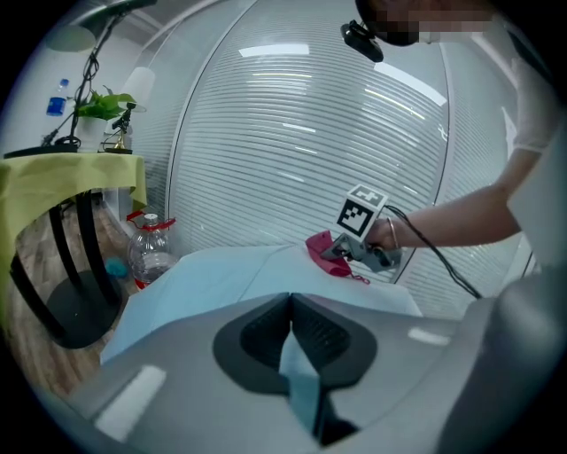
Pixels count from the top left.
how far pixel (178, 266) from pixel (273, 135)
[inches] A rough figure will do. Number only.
19

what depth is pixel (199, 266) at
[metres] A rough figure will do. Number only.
0.25

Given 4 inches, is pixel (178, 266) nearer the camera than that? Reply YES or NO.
NO

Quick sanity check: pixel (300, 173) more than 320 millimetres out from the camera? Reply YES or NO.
YES

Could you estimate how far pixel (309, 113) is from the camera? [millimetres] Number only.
364

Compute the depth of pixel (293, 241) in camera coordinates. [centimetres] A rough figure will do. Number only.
48

